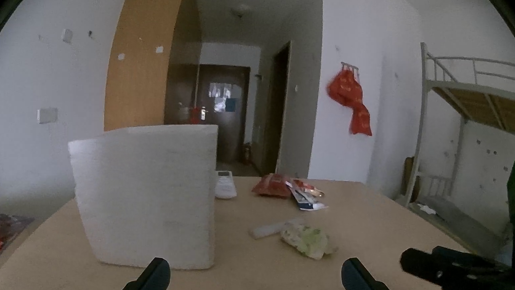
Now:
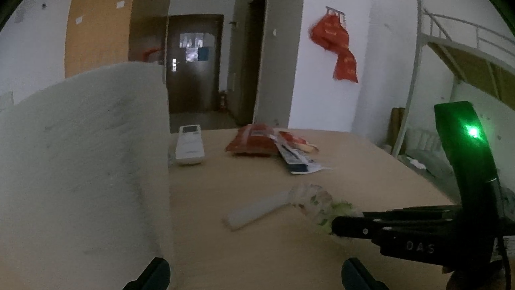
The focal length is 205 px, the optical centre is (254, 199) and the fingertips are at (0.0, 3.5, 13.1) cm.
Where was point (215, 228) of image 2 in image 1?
[240, 238]
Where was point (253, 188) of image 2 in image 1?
[270, 217]
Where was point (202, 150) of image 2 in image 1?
[234, 189]
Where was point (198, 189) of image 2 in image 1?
[231, 214]
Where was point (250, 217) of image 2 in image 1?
[267, 233]
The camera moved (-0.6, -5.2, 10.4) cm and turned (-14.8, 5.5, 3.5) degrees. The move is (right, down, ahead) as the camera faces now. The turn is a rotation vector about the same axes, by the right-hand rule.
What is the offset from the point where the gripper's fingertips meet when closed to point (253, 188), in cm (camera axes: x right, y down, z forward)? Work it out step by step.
In image 1: (270, 217)
Lens distortion: small
Corrected for the turn = (270, 217) rotated by (14.8, -5.5, -3.5) degrees = (250, 163)
Parallax in y = 163 − 188 = -25 px
Pixels from centre = 163 − 199 = -36 px
Depth = (focal length × move down − pixels from centre × move ahead) ÷ parallax = (205 × (-5.2) − (-36) × 10.4) ÷ (-25) = (-1066 − (-374.4)) ÷ (-25) = -691.6 ÷ (-25) = 27.7 cm
Right of the camera = (x − centre x) × depth ÷ focal length = (253 − 254) × 27.7 ÷ 205 = -0.1 cm
Down from the camera = (y − centre y) × depth ÷ focal length = (188 − 199) × 27.7 ÷ 205 = -1.5 cm
Offset = (right, down, depth) − fingertips = (-0.1, -1.5, 27.7) − (0.0, 3.5, 13.1) = (-0.1, -5.0, 14.6) cm
Is that point where the fingertips would close? no
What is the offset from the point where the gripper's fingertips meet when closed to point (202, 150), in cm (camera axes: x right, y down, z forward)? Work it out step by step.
In image 1: (234, 189)
Lens distortion: too large to triangulate
Depth by eye ≈ 33.2 cm
Right of the camera ≈ -8.9 cm
Down from the camera ≈ -8.3 cm
Offset = (right, down, depth) − fingertips = (-8.9, -8.3, 33.2) − (0.0, 3.5, 13.1) = (-8.9, -11.8, 20.1) cm
Is that point where the fingertips would close? no
